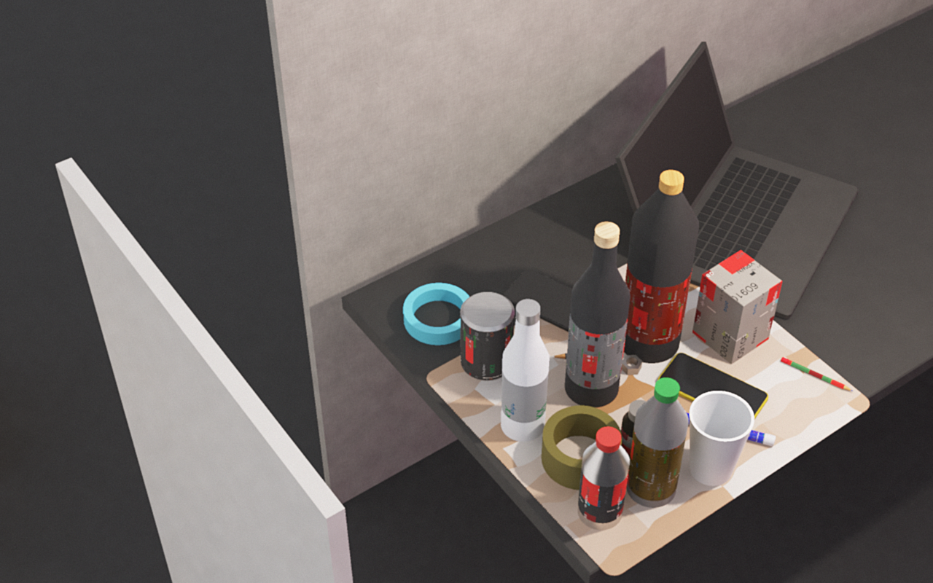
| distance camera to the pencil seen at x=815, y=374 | 1.95 m |
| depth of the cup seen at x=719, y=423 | 1.83 m |
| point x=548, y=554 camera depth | 2.51 m |
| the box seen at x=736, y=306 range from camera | 1.90 m |
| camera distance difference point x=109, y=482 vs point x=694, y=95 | 0.46 m |
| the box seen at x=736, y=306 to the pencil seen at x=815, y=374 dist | 0.16 m |
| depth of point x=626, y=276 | 1.91 m |
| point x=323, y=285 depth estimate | 2.18 m |
